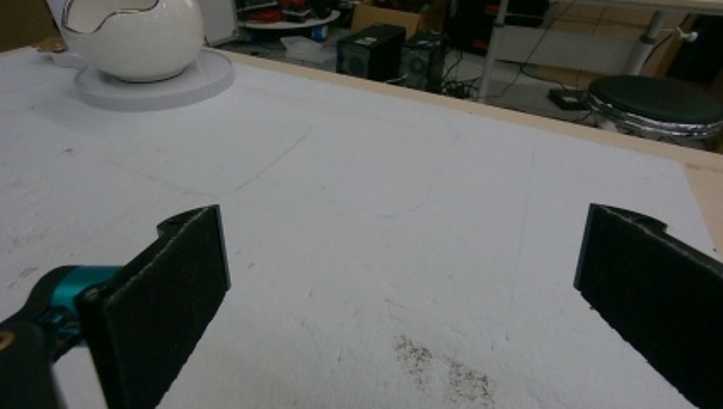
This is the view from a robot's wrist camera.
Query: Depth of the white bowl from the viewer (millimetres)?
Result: 350
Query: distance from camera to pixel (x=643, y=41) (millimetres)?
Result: 1474
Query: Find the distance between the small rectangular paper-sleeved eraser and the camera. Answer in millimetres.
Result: no small rectangular paper-sleeved eraser visible
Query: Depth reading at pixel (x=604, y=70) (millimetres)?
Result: 1629
